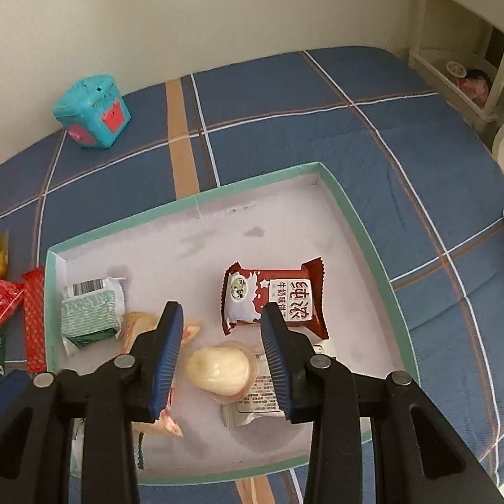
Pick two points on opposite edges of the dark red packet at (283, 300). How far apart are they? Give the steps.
True size ≈ 7.4 cm
Edges: (221, 304), (321, 298)
Size in pixels = √((321 - 221)² + (304 - 298)²) = 100 px
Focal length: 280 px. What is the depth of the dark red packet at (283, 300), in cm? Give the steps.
Depth = focal length × true size / size in pixels = 280 × 7.4 / 100 = 20.7 cm
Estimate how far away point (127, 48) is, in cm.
34.7
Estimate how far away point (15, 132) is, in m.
0.40
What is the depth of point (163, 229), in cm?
27.0
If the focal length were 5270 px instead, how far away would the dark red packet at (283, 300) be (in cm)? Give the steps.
Depth = focal length × true size / size in pixels = 5270 × 7.4 / 100 = 390.0 cm
